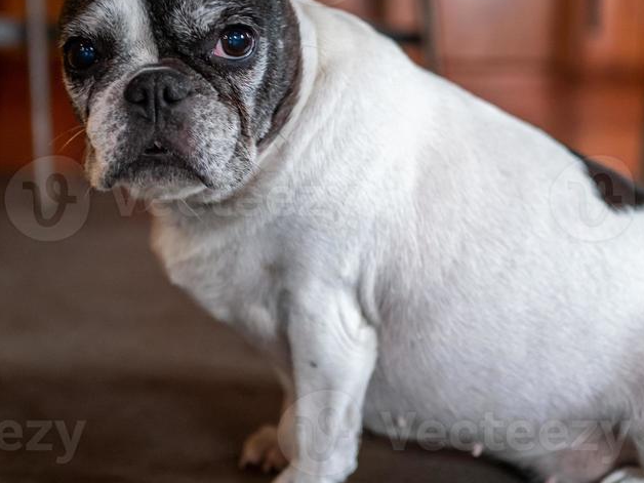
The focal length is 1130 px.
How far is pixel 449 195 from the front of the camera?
161 centimetres

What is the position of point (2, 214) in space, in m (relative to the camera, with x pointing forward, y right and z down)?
(4.09, -1.13, -0.09)

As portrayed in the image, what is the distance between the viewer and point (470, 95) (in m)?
1.78

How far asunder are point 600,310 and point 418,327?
0.26m

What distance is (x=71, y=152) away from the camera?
4993 mm

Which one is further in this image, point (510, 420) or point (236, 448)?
point (236, 448)

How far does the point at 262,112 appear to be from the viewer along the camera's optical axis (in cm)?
153

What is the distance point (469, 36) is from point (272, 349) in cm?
327

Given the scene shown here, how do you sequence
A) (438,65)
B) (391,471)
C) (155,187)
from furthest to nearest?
(438,65)
(391,471)
(155,187)

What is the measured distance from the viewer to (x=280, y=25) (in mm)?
1547

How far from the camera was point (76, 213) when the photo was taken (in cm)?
416

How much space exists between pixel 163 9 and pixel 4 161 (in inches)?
146

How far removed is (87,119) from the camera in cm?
155

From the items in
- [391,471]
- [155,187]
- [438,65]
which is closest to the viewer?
[155,187]

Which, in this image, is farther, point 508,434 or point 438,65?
point 438,65

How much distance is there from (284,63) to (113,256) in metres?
2.06

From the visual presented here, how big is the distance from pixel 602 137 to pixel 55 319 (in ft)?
8.95

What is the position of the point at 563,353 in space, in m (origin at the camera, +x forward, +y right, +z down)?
(1.59, 0.34, 0.16)

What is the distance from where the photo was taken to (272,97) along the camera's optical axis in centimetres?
154

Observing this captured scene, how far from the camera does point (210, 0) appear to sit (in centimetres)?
149

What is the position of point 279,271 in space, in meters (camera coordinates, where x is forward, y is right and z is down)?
(1.59, -0.06, 0.04)

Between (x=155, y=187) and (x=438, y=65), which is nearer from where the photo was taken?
(x=155, y=187)

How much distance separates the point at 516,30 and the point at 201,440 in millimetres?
3118
